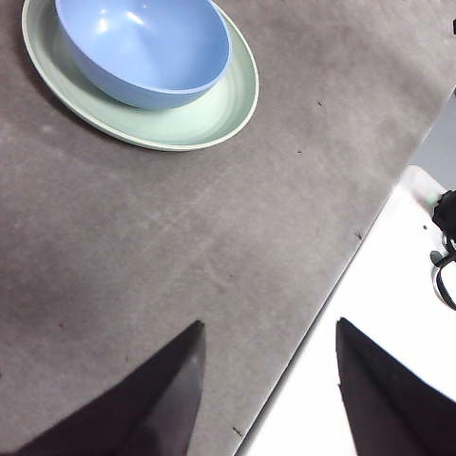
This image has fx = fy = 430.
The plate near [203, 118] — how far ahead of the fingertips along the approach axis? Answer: about 30.6 centimeters
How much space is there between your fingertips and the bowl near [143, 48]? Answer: about 35.4 centimeters
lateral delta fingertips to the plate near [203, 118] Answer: 6.4 centimeters to the left
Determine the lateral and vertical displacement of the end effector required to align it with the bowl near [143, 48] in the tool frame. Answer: 11.8 centimeters to the left; 8.6 centimeters up
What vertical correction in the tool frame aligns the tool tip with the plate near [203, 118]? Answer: 2.7 centimeters up
